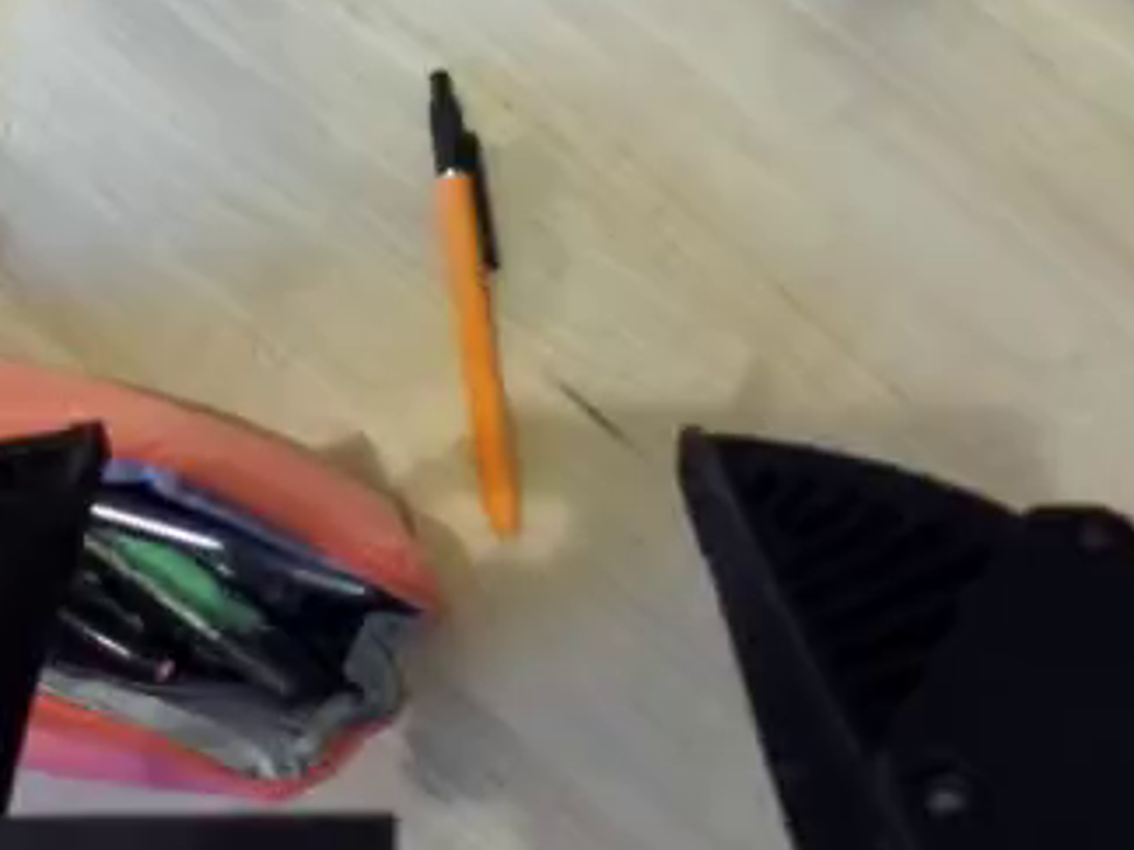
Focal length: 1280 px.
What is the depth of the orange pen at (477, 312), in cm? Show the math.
Actual size ≈ 14.3 cm
Endpoints: (446, 74), (507, 531)
Apparent size = √((507 − 446)² + (531 − 74)²) = 461 px
Depth = focal length × actual size ÷ apparent size = 1280 × 14.3 ÷ 461 = 39.7 cm
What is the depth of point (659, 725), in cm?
38.6
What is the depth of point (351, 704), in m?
0.349
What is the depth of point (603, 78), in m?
0.403
